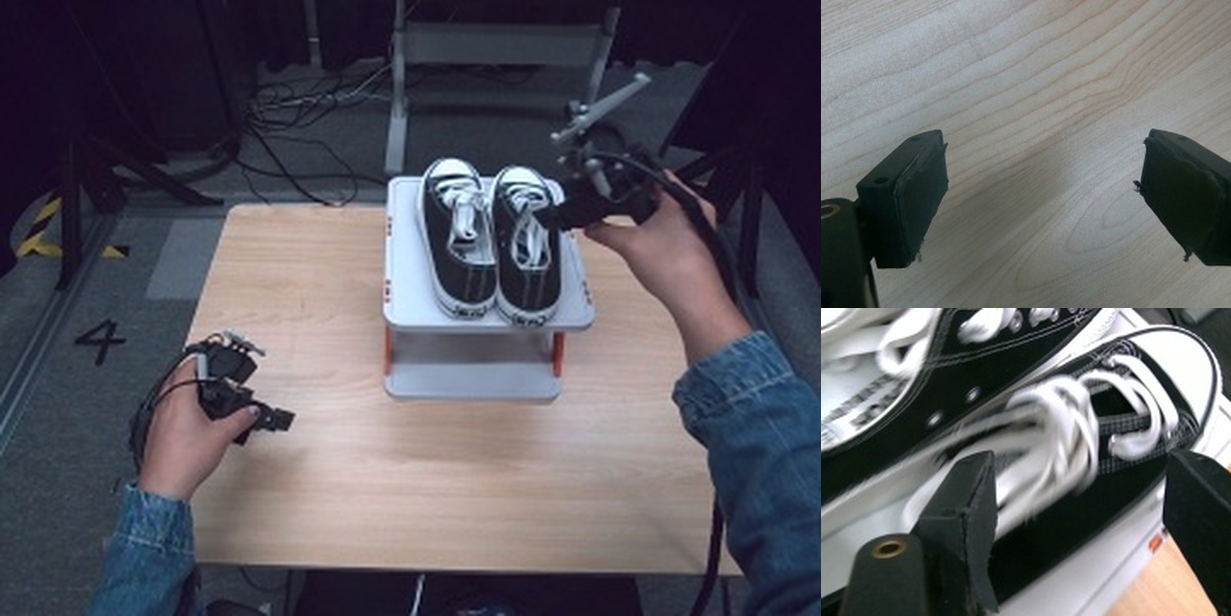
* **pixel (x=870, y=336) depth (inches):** 7.0
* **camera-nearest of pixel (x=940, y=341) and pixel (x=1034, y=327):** pixel (x=940, y=341)
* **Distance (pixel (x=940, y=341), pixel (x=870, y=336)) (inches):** 2.1
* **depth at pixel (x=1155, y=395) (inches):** 7.7
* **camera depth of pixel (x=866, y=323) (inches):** 7.0
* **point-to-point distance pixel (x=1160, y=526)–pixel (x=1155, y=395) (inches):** 3.0
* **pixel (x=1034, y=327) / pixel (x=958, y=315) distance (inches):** 2.1
